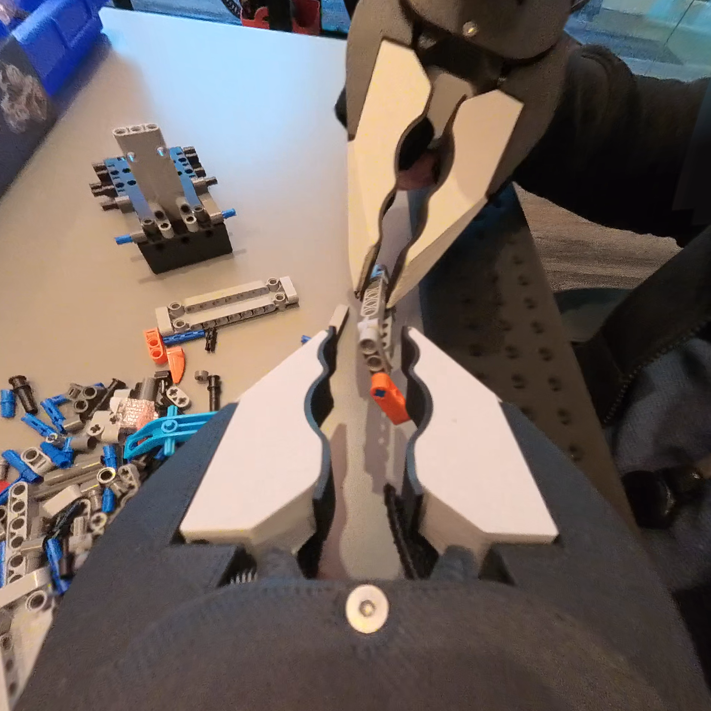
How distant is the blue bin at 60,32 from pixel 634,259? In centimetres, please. 179.6 centimetres
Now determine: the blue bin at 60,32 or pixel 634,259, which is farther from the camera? Pixel 634,259
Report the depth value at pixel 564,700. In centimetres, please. 3.8 centimetres
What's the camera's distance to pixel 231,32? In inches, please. 18.6 inches
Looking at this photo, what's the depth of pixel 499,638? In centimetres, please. 4.4 centimetres
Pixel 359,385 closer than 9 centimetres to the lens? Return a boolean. False
